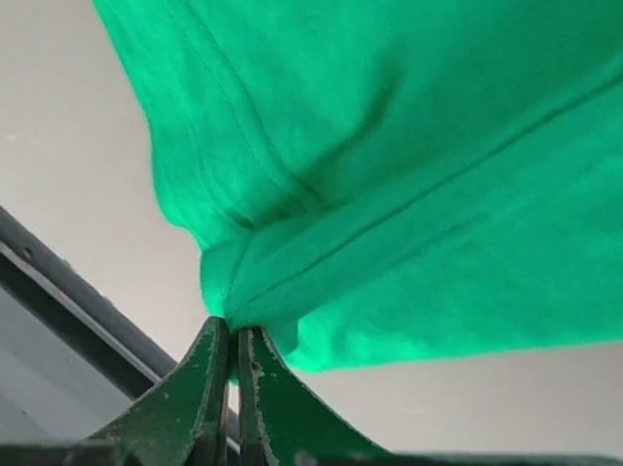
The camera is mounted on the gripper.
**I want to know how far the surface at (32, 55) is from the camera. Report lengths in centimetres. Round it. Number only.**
19

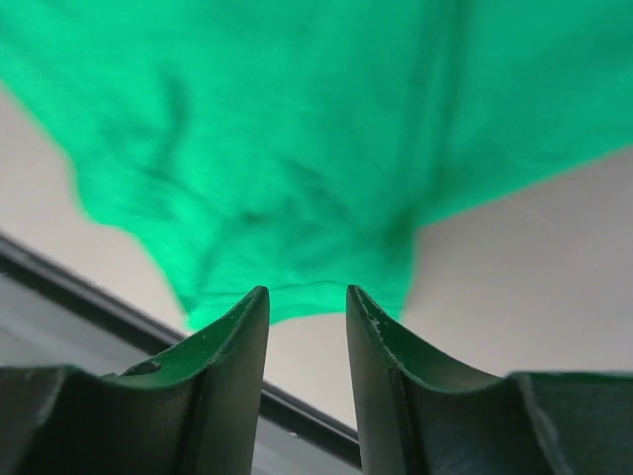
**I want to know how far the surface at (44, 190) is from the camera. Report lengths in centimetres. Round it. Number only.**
20

